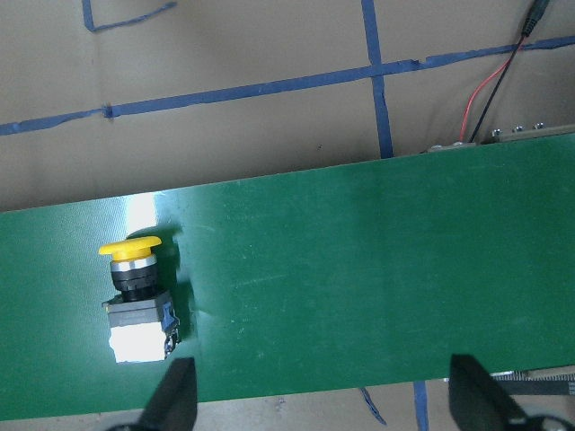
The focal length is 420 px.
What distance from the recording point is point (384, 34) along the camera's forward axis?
35.2cm

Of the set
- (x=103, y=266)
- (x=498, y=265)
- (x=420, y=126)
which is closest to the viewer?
(x=498, y=265)

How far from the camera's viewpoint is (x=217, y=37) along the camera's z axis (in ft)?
1.188

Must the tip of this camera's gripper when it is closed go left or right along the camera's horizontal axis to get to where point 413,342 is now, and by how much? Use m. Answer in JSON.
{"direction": "right", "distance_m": 0.071}

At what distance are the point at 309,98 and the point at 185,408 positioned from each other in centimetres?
28.1

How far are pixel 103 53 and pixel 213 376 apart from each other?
0.951 feet

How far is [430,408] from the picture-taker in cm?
35.0

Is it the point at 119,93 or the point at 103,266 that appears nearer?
the point at 103,266

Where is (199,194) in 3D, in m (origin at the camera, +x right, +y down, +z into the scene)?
(-0.063, -0.015, 0.291)

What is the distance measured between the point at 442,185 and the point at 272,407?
0.233 metres

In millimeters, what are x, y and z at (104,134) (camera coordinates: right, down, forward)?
(-163, -72, 369)

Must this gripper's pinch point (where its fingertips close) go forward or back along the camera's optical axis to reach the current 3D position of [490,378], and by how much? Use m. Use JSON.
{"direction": "back", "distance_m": 0.034}

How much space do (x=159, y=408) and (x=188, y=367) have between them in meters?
0.025

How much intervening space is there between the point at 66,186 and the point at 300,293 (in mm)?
236

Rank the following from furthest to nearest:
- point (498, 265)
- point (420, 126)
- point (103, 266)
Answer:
point (420, 126) > point (103, 266) > point (498, 265)

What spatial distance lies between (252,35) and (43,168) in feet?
0.719

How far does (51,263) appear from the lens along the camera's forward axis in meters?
0.299

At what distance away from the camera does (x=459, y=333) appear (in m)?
0.276

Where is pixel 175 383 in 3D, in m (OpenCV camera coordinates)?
(-0.034, 0.051, 0.126)

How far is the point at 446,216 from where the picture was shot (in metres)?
0.279

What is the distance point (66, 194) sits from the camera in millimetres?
371

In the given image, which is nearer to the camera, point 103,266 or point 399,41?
point 103,266

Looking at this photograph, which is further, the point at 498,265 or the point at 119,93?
the point at 119,93

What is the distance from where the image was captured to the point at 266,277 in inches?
11.32

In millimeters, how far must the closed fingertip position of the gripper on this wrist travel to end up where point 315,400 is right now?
221

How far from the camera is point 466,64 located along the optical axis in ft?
1.139

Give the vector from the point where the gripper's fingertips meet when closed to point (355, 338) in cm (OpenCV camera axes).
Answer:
(3.3, 2.5, 12.1)
